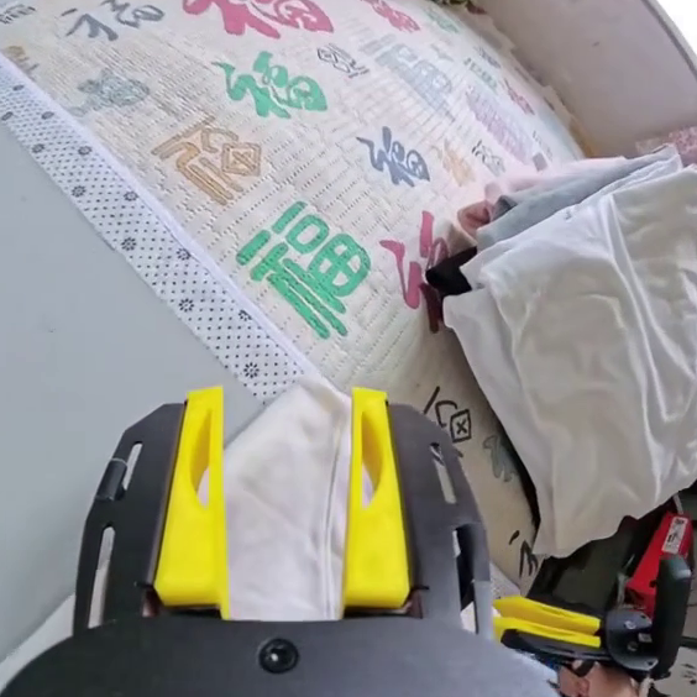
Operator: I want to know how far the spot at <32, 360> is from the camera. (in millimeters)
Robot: 215 millimeters
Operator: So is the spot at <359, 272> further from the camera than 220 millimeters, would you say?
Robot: yes
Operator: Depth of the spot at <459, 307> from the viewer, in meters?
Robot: 0.364 meters
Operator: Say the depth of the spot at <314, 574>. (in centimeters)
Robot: 29.7 centimeters
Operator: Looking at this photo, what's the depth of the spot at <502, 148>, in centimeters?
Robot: 62.5 centimeters
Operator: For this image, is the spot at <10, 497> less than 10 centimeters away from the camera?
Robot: no
